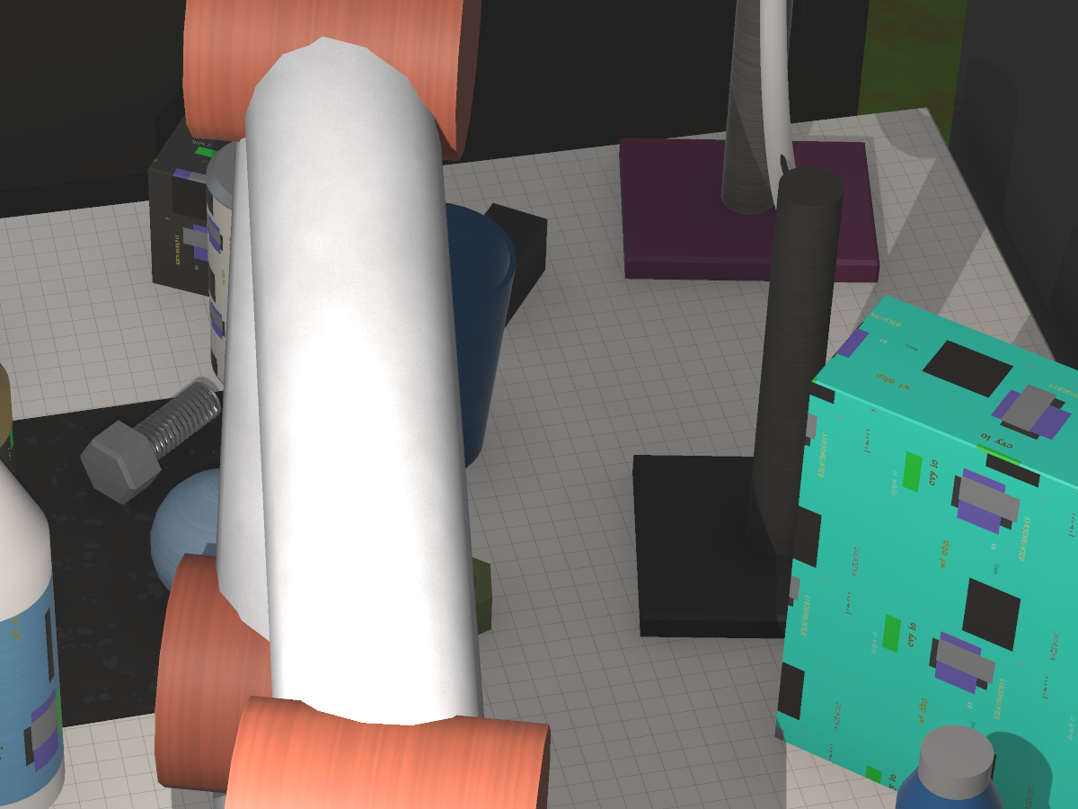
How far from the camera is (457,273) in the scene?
1.90 metres

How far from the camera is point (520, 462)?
6.296 feet

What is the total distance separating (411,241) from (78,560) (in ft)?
1.62

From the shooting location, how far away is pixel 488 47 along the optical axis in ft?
7.28

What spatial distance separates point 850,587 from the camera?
5.597 ft

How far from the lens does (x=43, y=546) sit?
165.2 centimetres

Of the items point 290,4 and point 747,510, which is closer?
point 290,4

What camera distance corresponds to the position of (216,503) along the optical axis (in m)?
1.79

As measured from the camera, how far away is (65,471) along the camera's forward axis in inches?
74.89

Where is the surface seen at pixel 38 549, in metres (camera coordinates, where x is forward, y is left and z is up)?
(1.648, 0.206, -0.060)

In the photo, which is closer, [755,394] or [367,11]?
[367,11]

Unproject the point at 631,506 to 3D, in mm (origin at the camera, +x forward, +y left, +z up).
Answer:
(1898, -44, -48)

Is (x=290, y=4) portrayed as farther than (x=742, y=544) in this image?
No

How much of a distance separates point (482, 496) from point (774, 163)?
0.21 m

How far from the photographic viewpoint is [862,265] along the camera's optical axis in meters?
2.02

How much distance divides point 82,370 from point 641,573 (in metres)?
0.31

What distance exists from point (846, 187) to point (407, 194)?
0.68 metres

